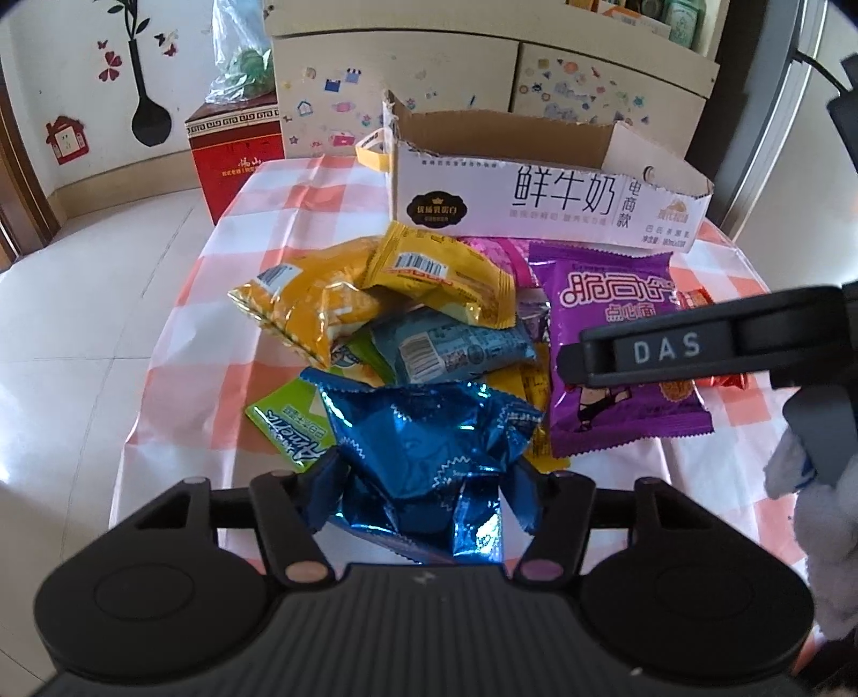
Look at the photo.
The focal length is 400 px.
Q1. For the blue foil packet located at (424, 345), the stationary target, which direction must the magenta packet located at (591, 286) be moved horizontally in the image?
A1. left

Q2. Across the image, toward the yellow snack packet located at (430, 267), which way does the magenta packet located at (591, 286) need to go? Left or right?
A2. left

Q3. As the image shows it, is the yellow snack packet located at (430, 267) left or right of the red carton located at (230, 139)?
A3. right

Q4. The blue foil packet located at (424, 345) is staying where it is; to get the red carton located at (230, 139) there, must it go farther from the camera or closer to it?
A4. closer

